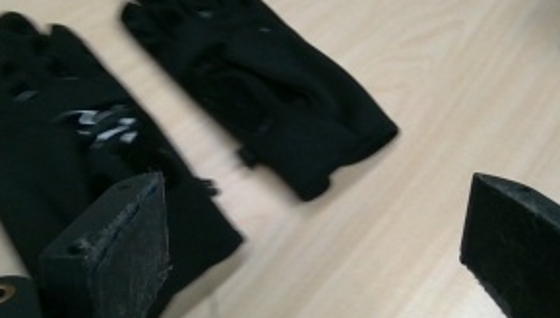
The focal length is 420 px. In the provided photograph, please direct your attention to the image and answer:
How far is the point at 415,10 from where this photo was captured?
0.349 metres

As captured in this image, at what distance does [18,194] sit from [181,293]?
0.097 m

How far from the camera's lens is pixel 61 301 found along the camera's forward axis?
0.064 meters

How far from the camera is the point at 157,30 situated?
0.286 metres

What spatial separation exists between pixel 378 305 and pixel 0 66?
25.2cm

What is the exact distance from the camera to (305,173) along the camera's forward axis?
0.775ft

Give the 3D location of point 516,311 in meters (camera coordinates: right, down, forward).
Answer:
(0.047, 0.030, 0.082)

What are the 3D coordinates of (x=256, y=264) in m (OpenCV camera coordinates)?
(-0.012, 0.057, 0.224)

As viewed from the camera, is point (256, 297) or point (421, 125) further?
point (421, 125)

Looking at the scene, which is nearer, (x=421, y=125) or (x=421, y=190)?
(x=421, y=190)

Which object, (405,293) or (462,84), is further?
(462,84)

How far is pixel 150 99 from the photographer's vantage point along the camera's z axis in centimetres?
26.9

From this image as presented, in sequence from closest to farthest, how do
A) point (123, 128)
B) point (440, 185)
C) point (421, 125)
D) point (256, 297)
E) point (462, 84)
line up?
point (256, 297)
point (123, 128)
point (440, 185)
point (421, 125)
point (462, 84)

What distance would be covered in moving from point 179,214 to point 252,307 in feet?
0.201

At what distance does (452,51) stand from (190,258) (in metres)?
0.255

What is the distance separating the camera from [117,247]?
0.071 metres

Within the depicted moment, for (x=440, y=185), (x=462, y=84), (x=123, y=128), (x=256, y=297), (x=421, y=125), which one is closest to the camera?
(x=256, y=297)

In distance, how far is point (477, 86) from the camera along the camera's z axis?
31.5cm

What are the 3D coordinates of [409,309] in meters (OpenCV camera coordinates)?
(0.070, 0.081, 0.223)

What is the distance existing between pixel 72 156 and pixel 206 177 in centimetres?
7.3

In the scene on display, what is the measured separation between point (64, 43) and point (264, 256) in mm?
178

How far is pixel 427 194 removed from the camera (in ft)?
0.852

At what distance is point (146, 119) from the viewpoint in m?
0.246
